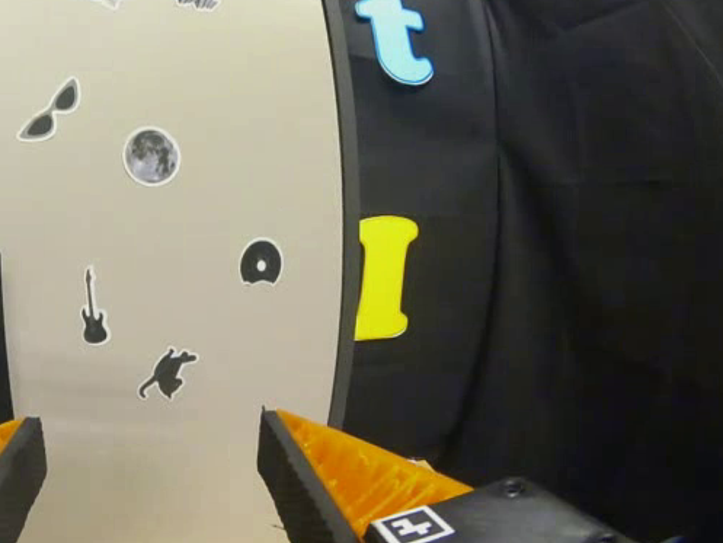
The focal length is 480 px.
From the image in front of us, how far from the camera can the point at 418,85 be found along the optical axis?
1.039m

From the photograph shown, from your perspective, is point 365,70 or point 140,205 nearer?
point 140,205

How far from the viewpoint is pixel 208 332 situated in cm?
34.4

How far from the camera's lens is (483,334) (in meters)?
1.277

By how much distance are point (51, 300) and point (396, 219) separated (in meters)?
0.880

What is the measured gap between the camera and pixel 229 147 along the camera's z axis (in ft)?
1.105

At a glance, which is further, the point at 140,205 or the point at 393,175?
the point at 393,175

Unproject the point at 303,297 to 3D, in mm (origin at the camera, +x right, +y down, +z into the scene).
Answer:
(-50, 25, 407)

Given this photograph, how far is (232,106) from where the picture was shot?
1.097 feet

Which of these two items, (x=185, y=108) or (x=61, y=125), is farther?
(x=185, y=108)

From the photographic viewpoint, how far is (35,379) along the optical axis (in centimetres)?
25.3

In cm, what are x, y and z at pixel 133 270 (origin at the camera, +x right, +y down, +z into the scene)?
(-15.7, 0.1, 29.5)

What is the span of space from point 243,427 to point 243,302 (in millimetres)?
128

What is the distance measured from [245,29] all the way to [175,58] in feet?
0.254

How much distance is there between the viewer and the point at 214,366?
35.2cm

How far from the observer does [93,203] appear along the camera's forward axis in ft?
0.880

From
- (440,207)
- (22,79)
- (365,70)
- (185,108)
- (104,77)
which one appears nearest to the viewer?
(22,79)

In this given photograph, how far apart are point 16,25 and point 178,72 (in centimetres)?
12.9

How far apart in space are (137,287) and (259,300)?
106 mm

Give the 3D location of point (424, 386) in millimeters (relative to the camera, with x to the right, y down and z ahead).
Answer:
(192, 342, 1235)

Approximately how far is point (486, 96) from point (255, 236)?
1007mm

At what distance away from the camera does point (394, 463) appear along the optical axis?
12.3cm

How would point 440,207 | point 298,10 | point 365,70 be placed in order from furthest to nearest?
point 440,207 > point 365,70 > point 298,10
